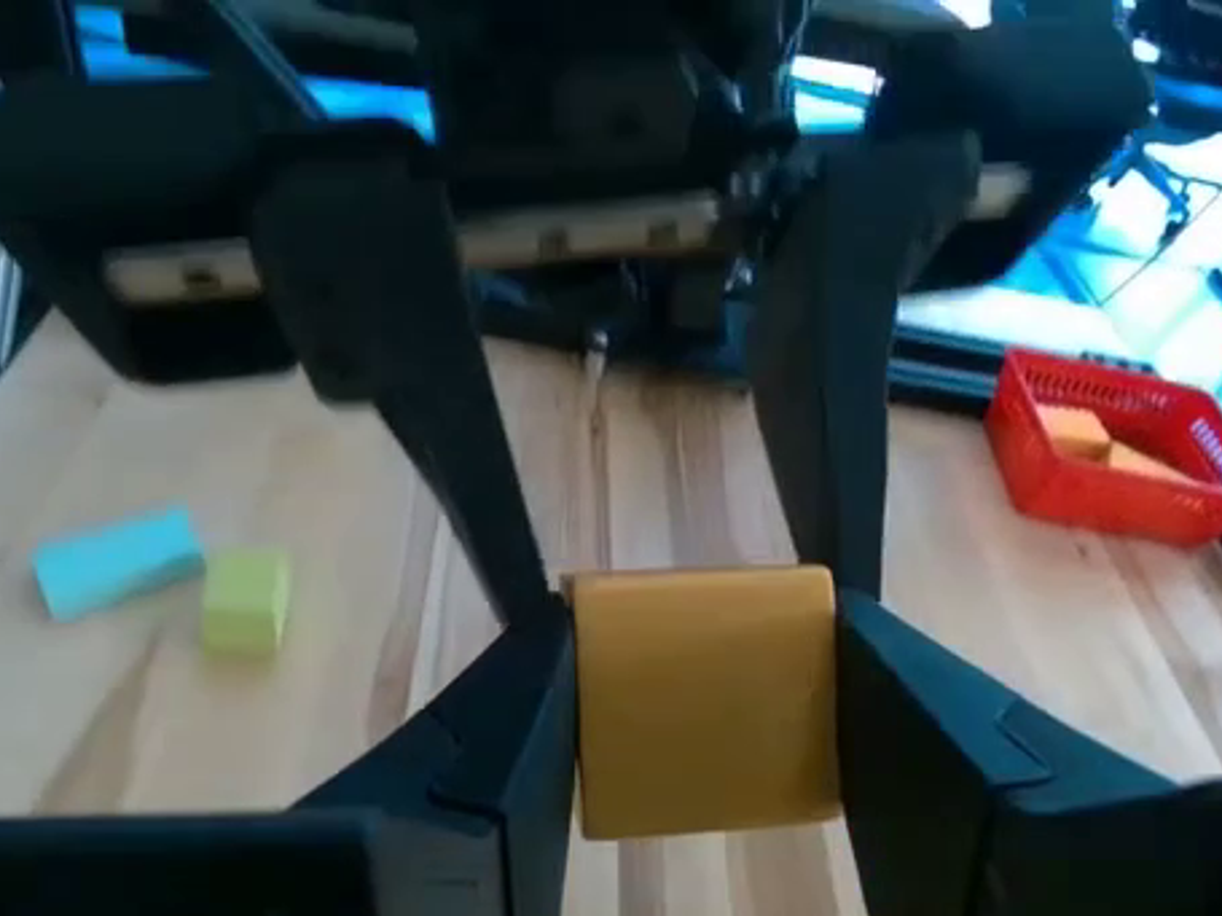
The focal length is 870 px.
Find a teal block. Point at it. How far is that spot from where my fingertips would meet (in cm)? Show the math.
Where the fingertips would meet: pixel (697, 636), depth ≈ 10.9 cm
Teal block: pixel (116, 562), depth ≈ 35.7 cm
Forward = object depth - fingertip depth = 35.7 - 10.9 = 24.8 cm
Right of the fingertips ≈ -21.6 cm
Down from the fingertips ≈ 1.2 cm
Total distance = √(forward² + right² + down²) = √(24.8² + (-21.6)² + 1.2²) = 32.9 cm
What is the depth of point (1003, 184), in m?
0.156
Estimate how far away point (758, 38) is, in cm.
14.9
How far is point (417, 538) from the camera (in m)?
0.421
